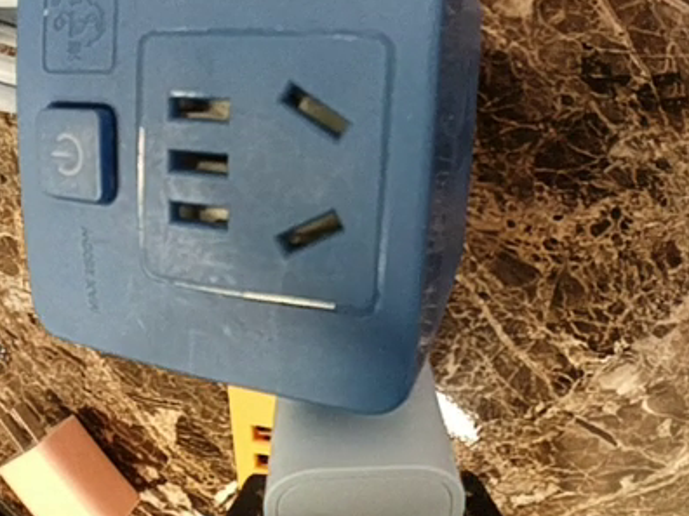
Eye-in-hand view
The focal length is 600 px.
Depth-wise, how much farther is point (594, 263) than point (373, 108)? 9.0 cm.
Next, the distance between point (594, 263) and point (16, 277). 19.4 cm.
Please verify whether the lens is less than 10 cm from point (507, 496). No.
